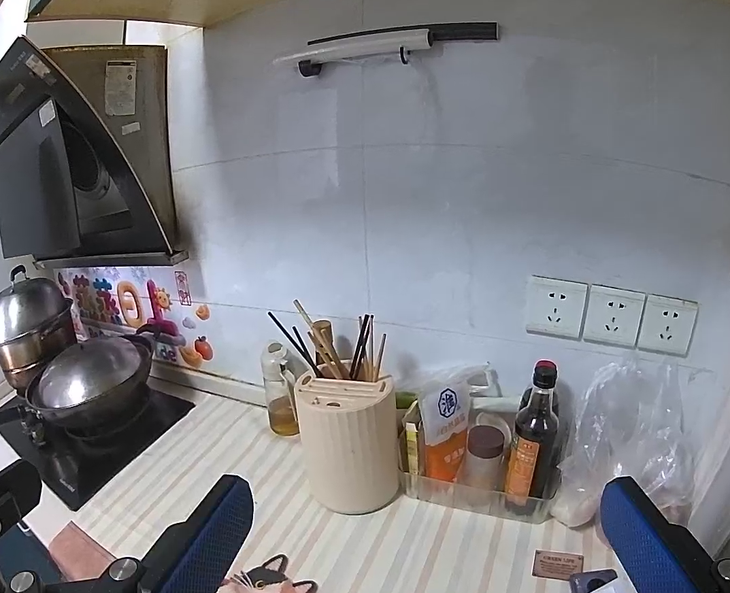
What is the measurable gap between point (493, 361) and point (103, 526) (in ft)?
2.418

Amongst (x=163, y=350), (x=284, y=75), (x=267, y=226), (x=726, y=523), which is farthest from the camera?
(x=163, y=350)

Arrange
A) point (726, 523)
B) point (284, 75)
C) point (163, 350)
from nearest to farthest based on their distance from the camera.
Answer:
point (726, 523)
point (284, 75)
point (163, 350)

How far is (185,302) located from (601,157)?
2.805 feet

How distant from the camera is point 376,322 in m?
0.703

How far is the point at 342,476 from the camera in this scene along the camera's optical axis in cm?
55.7

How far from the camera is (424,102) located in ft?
1.807

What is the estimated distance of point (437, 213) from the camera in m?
0.599

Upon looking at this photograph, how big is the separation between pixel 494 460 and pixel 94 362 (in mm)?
814

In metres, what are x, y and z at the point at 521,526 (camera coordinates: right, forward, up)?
(0.227, 0.522, -0.340)

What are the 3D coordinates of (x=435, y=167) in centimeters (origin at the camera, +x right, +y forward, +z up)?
(9.6, 57.6, 18.7)

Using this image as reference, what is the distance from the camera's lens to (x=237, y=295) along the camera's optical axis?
2.688 feet

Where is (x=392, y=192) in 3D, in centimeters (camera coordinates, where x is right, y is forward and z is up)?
(3.8, 61.7, 15.7)

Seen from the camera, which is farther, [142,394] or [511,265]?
[142,394]

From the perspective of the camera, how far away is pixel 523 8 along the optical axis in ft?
1.460

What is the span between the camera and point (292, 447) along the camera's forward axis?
2.455ft

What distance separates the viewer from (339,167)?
0.638 metres

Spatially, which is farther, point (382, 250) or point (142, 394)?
point (142, 394)

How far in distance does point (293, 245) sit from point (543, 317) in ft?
1.409

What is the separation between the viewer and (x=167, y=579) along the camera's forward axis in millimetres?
67

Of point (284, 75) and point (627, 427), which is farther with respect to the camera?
point (284, 75)

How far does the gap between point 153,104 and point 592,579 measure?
43.27 inches

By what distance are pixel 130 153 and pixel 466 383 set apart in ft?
2.434
